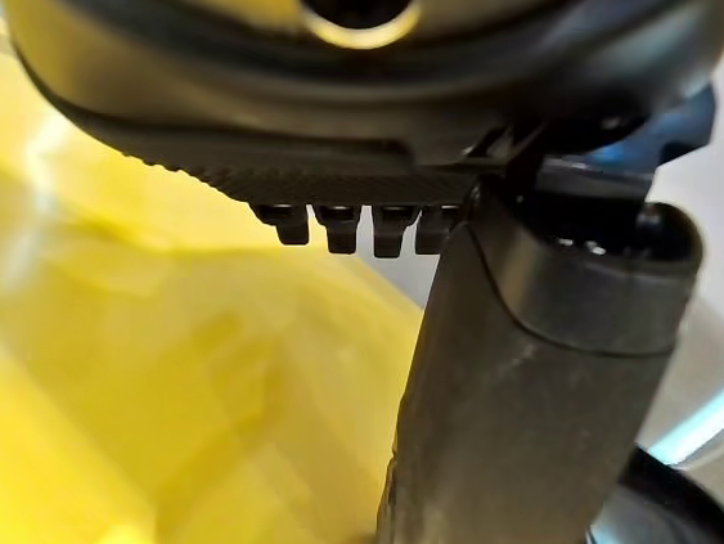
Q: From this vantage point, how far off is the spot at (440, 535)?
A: 7.1 centimeters.
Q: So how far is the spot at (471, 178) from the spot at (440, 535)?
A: 6.5 centimeters.
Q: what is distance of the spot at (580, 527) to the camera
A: 6.4 centimeters.
